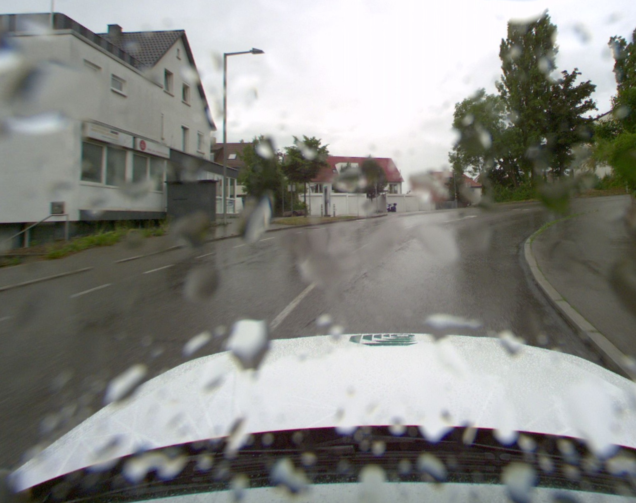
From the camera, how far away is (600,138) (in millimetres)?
14723

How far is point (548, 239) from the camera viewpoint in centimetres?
927

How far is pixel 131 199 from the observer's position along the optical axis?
57.4ft

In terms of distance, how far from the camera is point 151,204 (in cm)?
1881

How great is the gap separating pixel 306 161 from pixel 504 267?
1562 cm

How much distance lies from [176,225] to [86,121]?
4.57 meters

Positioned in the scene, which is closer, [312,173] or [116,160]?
[116,160]

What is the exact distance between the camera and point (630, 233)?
9.17m

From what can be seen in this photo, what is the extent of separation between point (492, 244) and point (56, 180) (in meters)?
13.9

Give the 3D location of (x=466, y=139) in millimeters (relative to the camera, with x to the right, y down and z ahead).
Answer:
(16487, -12040, 41183)

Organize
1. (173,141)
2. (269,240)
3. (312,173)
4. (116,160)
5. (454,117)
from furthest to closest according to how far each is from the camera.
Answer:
1. (454,117)
2. (173,141)
3. (312,173)
4. (116,160)
5. (269,240)

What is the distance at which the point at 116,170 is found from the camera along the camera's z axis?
16842 mm

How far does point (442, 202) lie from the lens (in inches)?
2772

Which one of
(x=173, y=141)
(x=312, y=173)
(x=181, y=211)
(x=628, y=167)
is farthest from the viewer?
(x=173, y=141)

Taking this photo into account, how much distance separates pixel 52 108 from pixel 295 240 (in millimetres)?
9279

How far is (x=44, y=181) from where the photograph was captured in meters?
14.4

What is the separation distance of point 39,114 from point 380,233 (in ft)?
39.4

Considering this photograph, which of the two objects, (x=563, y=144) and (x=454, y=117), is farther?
(x=454, y=117)

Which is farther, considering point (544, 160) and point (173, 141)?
point (544, 160)

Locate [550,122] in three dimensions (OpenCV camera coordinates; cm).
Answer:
(2564, -1366, 3939)

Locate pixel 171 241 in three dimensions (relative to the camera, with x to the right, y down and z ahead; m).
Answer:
(-4.28, -0.38, 12.88)

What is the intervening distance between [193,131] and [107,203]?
11.5m

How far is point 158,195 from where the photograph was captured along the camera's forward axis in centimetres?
1925
